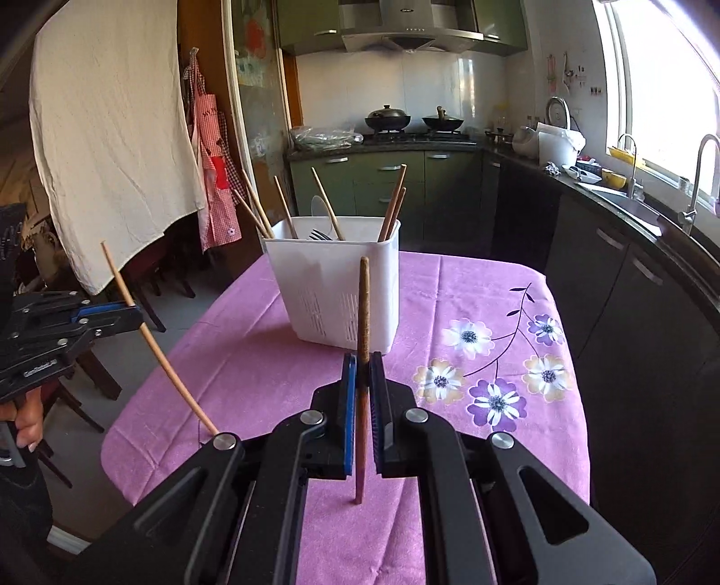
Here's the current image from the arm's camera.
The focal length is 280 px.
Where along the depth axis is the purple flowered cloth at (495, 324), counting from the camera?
360 millimetres.
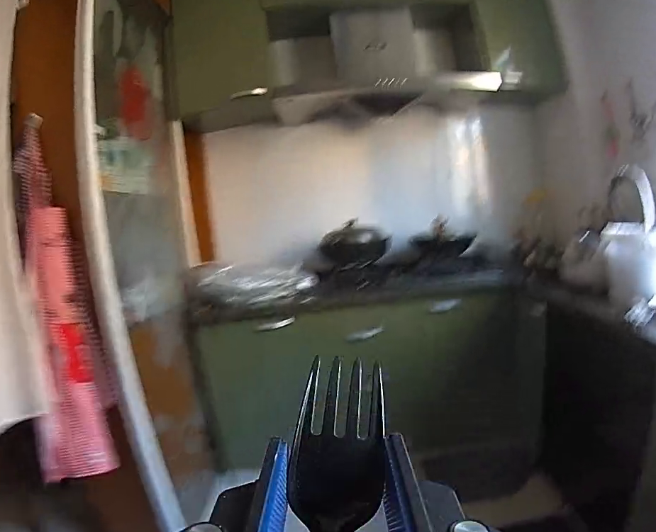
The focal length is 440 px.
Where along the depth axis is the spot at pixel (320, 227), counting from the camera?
2113 millimetres.
